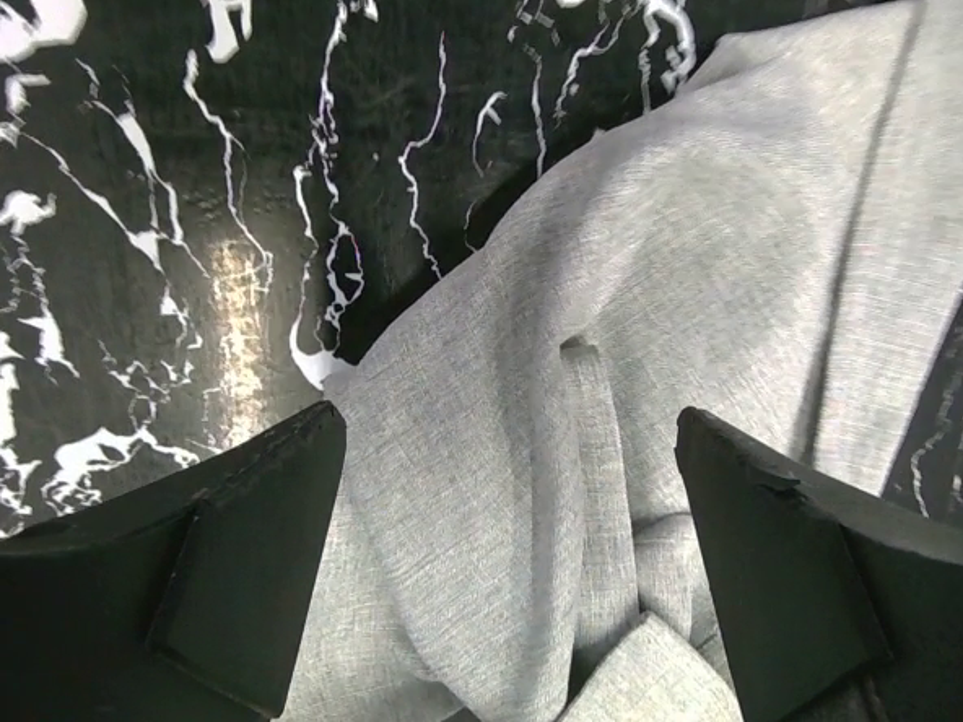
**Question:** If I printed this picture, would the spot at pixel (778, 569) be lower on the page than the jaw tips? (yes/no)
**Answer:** Yes

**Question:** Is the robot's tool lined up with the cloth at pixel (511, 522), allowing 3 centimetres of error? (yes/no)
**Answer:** No

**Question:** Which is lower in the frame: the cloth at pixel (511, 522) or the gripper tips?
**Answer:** The cloth at pixel (511, 522)

